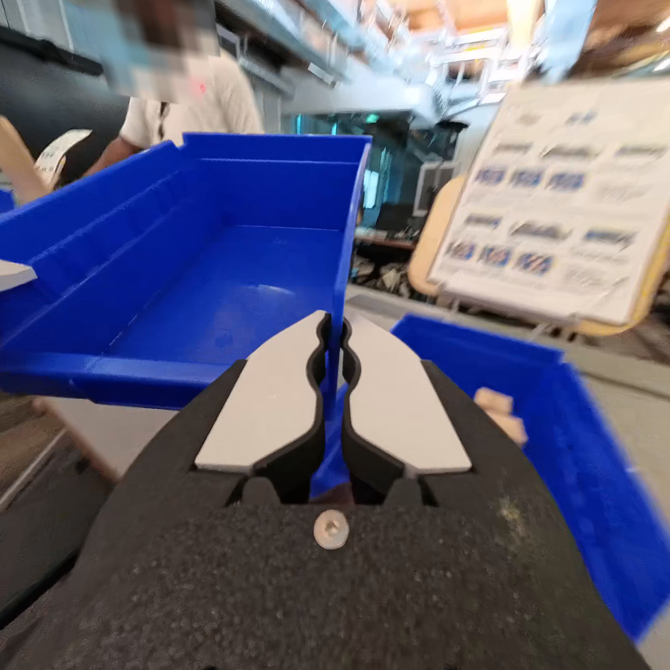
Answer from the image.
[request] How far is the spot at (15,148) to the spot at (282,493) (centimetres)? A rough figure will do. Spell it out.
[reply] one hundred fourteen centimetres
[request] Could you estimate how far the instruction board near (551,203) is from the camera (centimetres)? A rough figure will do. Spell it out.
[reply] forty-six centimetres
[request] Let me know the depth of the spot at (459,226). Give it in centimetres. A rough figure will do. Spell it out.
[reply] fifty-two centimetres
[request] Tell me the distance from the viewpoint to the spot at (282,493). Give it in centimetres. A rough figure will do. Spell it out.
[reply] seven centimetres
